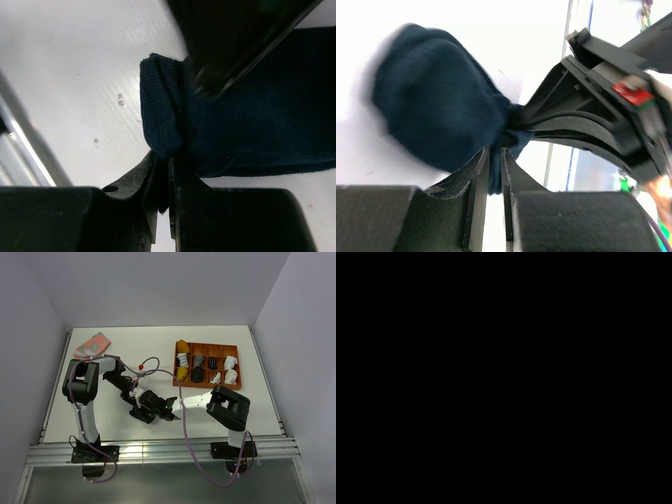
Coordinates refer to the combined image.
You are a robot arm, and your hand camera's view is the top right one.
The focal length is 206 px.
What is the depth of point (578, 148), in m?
0.162
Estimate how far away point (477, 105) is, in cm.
15.9
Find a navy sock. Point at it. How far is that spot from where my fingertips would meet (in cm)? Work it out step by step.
Where the fingertips would meet: at (495, 151), depth ≈ 14.9 cm
Navy sock: at (436, 100), depth ≈ 13.2 cm
Ahead = object depth - fingertip depth = 13.2 - 14.9 = -1.7 cm
Right of the fingertips ≈ -3.7 cm
Down from the fingertips ≈ -3.5 cm
Straight-line distance = sqrt(ahead^2 + right^2 + down^2) = sqrt((-1.7)^2 + (-3.7)^2 + (-3.5)^2) = 5.4 cm
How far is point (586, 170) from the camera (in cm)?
41.2
